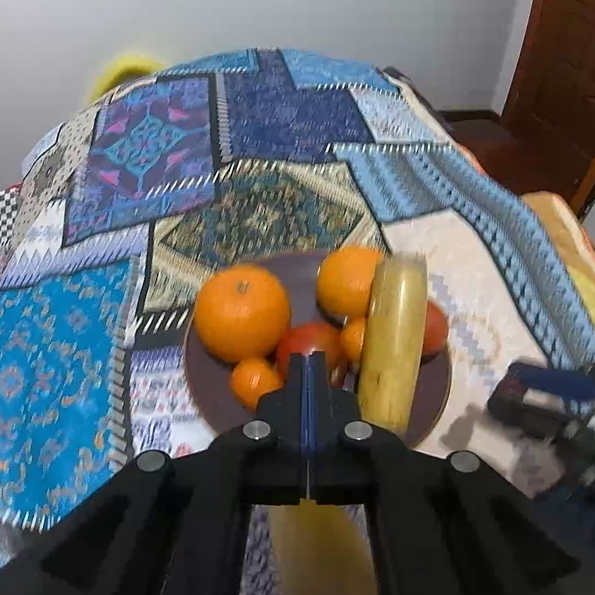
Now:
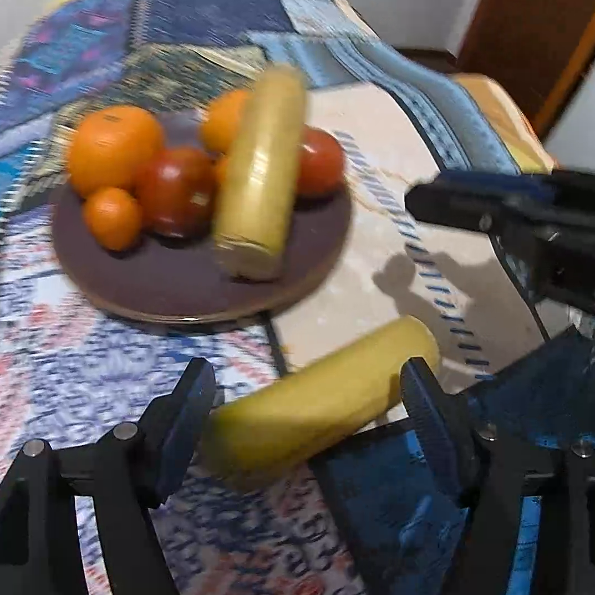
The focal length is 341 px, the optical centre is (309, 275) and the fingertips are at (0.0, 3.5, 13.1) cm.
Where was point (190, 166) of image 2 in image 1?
[328, 349]
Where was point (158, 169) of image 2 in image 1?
[300, 351]
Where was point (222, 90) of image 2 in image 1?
[320, 221]
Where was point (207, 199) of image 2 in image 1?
[341, 373]
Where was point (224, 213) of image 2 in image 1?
[369, 402]
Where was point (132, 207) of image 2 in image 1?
[275, 379]
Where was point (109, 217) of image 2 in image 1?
[255, 388]
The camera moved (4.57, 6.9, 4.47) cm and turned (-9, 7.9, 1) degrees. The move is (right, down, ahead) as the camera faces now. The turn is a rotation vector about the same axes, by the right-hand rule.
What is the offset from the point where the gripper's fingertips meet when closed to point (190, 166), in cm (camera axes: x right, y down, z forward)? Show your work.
Match in image 1: (328, 349)
Lens distortion: too large to triangulate
Depth by eye ≈ 16.5 cm
Right of the camera ≈ -6.2 cm
Down from the camera ≈ -5.7 cm
Offset = (right, down, depth) − fingertips = (-6.2, -5.7, 16.5) − (0.0, 3.5, 13.1) = (-6.2, -9.2, 3.4) cm
Would the fingertips close on that exact spot? no
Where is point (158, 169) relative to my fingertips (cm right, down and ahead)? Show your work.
Match in image 1: (300, 351)
Lens distortion: too large to triangulate
Depth by eye ≈ 16.0 cm
Right of the camera ≈ -7.9 cm
Down from the camera ≈ -5.5 cm
Offset = (right, down, depth) − fingertips = (-7.9, -5.5, 16.0) − (0.0, 3.5, 13.1) = (-7.9, -9.0, 2.9) cm
Would the fingertips close on that exact spot? no
